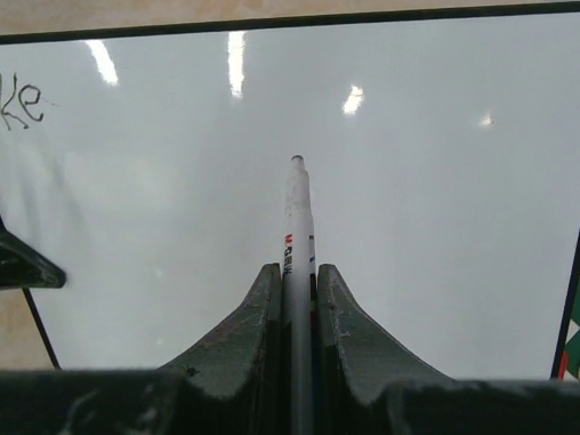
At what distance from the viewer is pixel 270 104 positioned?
1.003ft

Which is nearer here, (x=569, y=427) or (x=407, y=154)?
(x=569, y=427)

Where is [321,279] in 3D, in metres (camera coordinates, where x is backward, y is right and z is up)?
(-0.120, 0.008, -0.015)

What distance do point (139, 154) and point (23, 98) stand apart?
0.079 m

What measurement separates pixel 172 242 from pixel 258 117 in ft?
0.379

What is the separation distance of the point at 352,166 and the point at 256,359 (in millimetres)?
248

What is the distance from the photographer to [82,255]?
376 millimetres

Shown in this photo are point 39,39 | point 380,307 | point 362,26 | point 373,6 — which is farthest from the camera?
point 373,6

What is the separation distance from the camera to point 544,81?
27.2cm

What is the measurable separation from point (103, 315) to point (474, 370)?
11.39 inches

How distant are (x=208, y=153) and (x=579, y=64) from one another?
0.228 meters

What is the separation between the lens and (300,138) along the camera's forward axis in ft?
1.024

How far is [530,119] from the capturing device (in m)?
0.283

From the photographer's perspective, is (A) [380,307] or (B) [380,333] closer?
(B) [380,333]

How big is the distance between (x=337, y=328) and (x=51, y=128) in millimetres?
299

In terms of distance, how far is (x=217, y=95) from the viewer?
0.307 meters

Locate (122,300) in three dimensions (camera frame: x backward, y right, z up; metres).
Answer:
(-0.391, -0.129, -0.064)

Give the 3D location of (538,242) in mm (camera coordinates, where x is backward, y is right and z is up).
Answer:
(-315, 163, -17)

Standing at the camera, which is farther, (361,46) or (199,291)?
(199,291)

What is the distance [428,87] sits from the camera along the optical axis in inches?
11.25

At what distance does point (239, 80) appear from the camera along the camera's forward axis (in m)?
0.301

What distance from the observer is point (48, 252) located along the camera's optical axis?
1.246 ft

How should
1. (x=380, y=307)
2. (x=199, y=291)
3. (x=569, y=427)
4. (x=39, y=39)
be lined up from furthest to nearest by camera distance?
(x=199, y=291), (x=380, y=307), (x=39, y=39), (x=569, y=427)
